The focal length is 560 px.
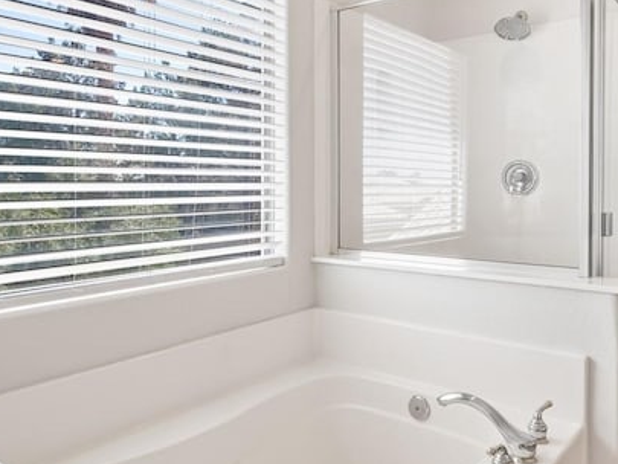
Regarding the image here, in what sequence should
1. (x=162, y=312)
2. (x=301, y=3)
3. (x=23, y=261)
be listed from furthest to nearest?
(x=301, y=3) > (x=162, y=312) > (x=23, y=261)

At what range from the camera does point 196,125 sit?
194 cm

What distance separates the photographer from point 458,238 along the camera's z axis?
216cm

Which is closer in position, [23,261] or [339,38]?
[23,261]

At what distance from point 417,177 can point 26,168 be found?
1476mm

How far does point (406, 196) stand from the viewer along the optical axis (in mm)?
2339

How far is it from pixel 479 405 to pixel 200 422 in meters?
0.84

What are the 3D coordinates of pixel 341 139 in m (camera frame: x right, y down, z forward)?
(0.14, -0.41, 2.42)

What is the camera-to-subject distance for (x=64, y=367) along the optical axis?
159 cm

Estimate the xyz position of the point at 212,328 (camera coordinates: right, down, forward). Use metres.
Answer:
(-0.34, 0.34, 2.00)

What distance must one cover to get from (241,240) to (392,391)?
78 centimetres

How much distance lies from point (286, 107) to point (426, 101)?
0.61m

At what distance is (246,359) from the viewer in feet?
6.87

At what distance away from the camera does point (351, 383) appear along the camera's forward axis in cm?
214

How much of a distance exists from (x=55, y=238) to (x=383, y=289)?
1.20 metres

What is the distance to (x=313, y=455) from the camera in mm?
2016

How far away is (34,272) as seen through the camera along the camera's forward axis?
5.07 feet

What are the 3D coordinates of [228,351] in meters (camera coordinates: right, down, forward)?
(-0.29, 0.42, 2.02)

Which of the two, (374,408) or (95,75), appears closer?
(95,75)

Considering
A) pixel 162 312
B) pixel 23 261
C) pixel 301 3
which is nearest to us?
pixel 23 261

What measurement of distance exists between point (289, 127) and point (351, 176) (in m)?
0.37

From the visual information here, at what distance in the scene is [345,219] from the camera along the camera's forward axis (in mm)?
2444
